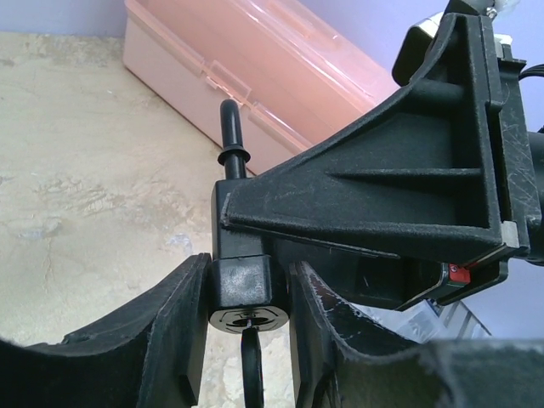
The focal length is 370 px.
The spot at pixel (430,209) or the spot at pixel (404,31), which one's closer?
spot at pixel (430,209)
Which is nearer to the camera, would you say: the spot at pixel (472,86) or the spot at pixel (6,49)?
spot at pixel (472,86)
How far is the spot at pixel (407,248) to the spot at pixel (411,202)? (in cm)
1.7
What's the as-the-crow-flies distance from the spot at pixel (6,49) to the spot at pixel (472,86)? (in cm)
61.9
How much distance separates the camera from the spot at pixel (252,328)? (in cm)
12.9
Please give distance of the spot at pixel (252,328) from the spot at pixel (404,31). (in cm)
61.2
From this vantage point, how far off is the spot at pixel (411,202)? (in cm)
12.3
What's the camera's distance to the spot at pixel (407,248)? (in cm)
11.5
